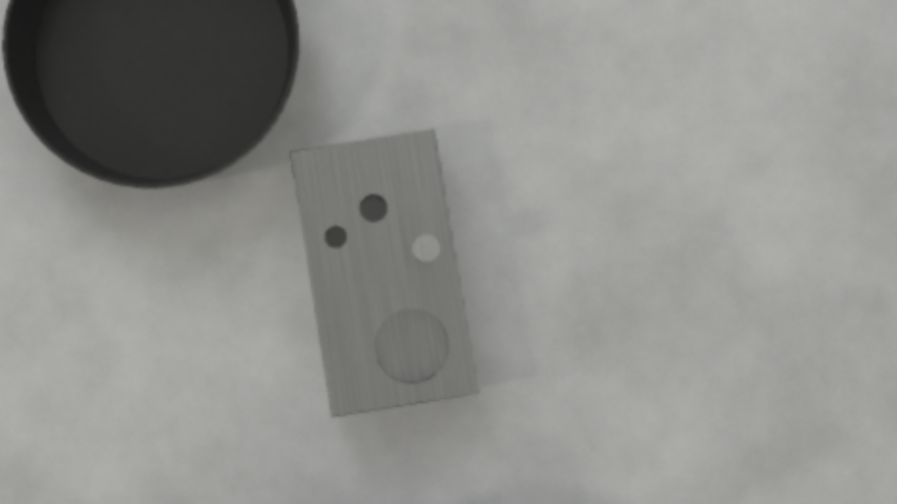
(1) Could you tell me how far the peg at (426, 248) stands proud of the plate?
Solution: Approx. 1.5 cm.
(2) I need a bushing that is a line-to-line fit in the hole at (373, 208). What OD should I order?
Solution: Approx. 1.3 cm.
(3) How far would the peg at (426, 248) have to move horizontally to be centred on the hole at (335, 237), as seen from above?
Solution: Approx. 4.0 cm.
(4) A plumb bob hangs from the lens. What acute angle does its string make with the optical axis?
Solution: Approx. 6 degrees.
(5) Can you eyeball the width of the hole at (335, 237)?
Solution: Approx. 1.0 cm.
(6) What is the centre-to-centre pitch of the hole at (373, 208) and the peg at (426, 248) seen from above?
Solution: Approx. 2.9 cm.
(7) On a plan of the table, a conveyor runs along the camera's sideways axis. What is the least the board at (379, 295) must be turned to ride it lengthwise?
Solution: Approx. 81 degrees.
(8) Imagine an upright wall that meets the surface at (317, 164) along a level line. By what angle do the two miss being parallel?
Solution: Approx. 90 degrees.
